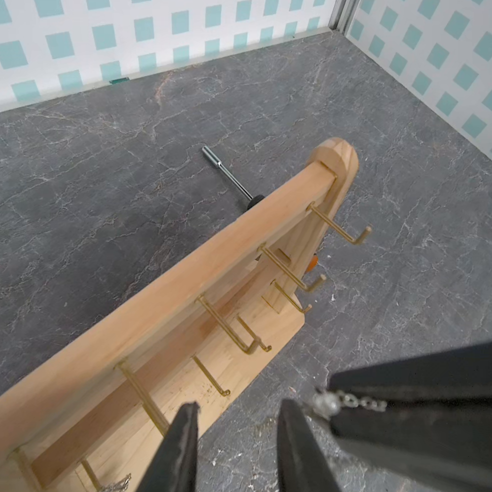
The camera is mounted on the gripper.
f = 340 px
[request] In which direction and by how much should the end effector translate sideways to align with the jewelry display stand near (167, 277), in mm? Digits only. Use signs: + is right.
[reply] -30
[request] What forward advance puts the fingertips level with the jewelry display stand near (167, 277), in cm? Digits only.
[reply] 6.0
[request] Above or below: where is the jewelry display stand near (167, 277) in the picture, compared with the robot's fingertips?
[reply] above
